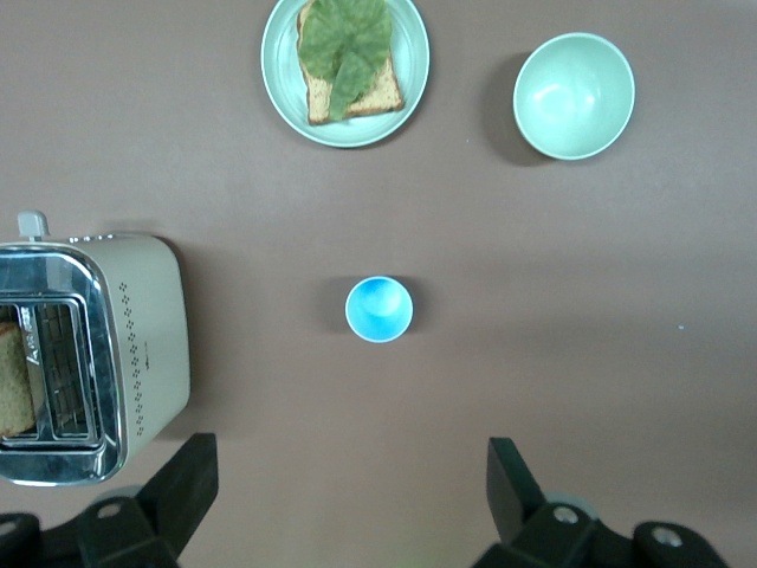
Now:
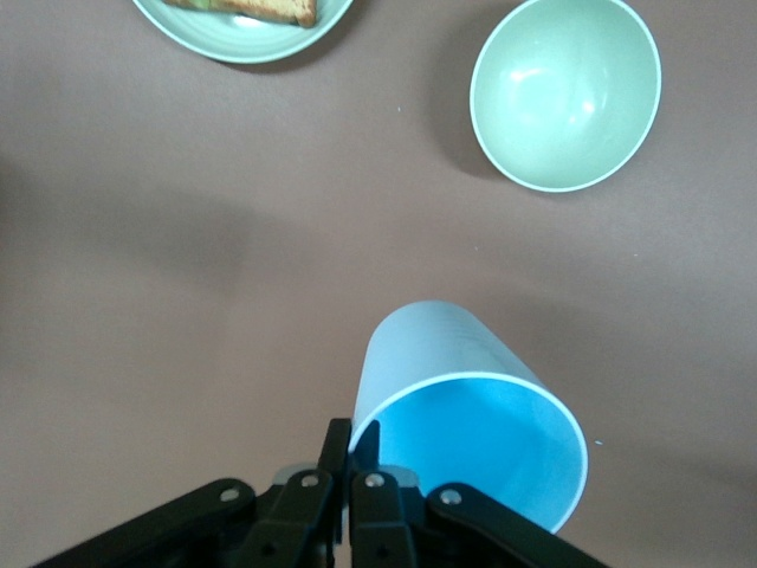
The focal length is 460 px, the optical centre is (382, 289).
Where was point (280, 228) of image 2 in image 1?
[411, 241]
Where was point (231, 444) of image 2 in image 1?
[413, 408]
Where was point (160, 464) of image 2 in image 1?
[366, 439]
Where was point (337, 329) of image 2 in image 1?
[467, 299]
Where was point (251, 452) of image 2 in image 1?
[429, 410]
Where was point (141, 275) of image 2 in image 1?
[326, 302]
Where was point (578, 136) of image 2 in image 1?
[590, 119]
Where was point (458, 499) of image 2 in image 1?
on the gripper
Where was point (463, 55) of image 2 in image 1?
[498, 95]
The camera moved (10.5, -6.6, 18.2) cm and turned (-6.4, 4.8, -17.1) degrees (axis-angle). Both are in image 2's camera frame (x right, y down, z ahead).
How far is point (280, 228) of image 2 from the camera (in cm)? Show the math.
In image 1: (411, 241)
Lens distortion: small
Corrected for the turn = (411, 241) rotated by (6.4, -4.8, 17.1) degrees = (394, 194)
Shift in x = 394 - 280 = 114 px
Pixels from centre = 394 - 382 = 12 px
Depth = (focal length × move right - pixels from centre × move ahead) / shift = (460 × 10.5 - 12 × 18.2) / 114 = (4830 - 218.4) / 114 = 4611.6 / 114 = 40.5 cm
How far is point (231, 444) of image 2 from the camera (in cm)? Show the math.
In image 1: (413, 408)
Lens distortion: small
Corrected for the turn = (413, 408) rotated by (6.4, -4.8, 17.1) degrees = (347, 353)
Shift in x = 347 - 231 = 116 px
Pixels from centre = 347 - 382 = -35 px
Depth = (focal length × move right - pixels from centre × move ahead) / shift = (460 × 10.5 - (-35) × 18.2) / 116 = (4830 - (-637)) / 116 = 5467 / 116 = 47.1 cm
